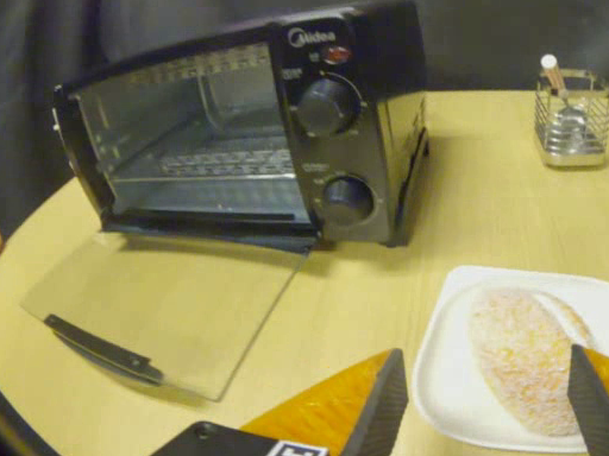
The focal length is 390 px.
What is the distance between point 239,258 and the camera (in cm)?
36.4

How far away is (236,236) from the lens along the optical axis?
350mm

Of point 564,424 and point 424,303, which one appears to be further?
point 424,303

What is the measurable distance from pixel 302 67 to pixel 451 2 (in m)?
0.515

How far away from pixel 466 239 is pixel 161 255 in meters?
0.317

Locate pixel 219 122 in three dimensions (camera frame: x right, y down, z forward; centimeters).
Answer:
(-13.2, -15.9, 52.9)

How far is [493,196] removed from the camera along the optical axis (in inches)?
13.29

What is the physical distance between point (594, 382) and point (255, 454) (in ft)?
0.336

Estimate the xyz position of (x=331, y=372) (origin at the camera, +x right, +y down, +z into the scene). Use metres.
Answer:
(0.009, 0.105, 0.240)

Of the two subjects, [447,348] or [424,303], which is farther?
[424,303]

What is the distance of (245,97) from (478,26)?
1.393 feet

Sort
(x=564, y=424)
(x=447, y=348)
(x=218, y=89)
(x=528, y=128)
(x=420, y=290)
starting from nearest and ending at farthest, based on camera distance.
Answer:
(x=564, y=424) → (x=447, y=348) → (x=420, y=290) → (x=528, y=128) → (x=218, y=89)

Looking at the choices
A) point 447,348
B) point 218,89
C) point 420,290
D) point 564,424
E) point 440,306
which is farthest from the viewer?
point 218,89

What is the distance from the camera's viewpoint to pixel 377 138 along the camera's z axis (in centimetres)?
24.4

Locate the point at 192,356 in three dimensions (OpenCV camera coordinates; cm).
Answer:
(-10.0, 11.1, 28.6)

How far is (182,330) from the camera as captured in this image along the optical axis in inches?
12.24

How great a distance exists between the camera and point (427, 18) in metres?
0.581

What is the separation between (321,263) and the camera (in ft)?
1.078

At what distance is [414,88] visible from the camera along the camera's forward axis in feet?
1.155

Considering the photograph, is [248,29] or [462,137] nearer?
[248,29]

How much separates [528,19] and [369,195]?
0.544 m

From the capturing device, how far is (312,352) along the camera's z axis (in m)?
0.257

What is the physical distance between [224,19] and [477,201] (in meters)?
0.746
